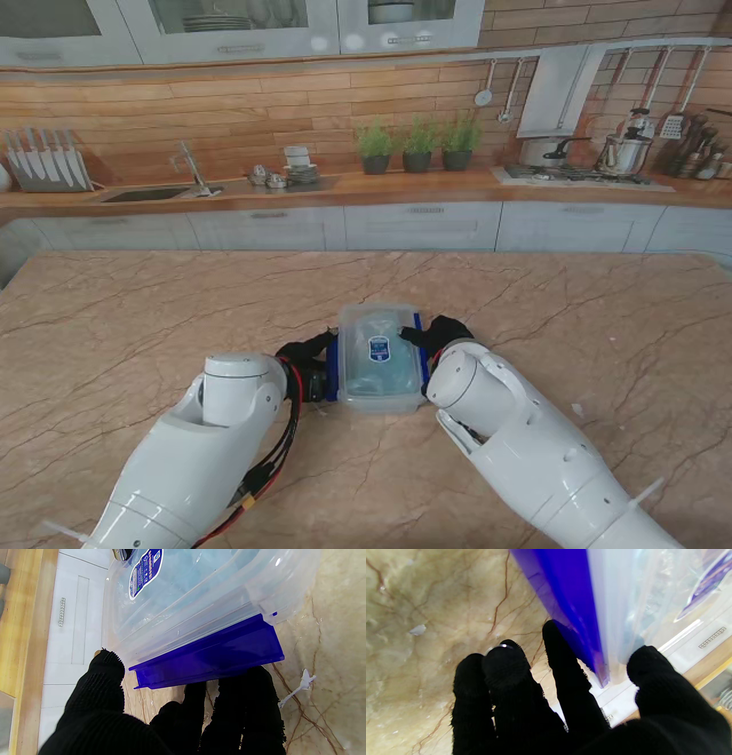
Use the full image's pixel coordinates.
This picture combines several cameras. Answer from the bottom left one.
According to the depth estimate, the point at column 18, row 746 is 29.0 centimeters from the camera.
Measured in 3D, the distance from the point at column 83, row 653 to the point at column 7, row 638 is 14.0 centimeters.
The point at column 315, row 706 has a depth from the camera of 9.9 centimeters.
